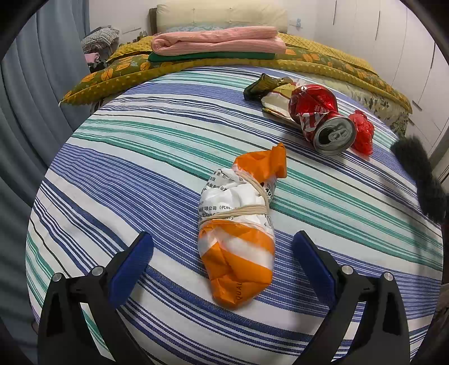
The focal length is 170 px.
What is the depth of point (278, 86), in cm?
20.3
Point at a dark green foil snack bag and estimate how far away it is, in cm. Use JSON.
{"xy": [264, 86], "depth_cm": 20.3}
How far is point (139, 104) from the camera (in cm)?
23.4
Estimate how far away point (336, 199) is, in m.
0.133
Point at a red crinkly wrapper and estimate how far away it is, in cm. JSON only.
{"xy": [363, 135], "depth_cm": 15.8}
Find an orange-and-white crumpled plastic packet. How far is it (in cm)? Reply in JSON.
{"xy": [238, 233], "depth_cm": 8.0}
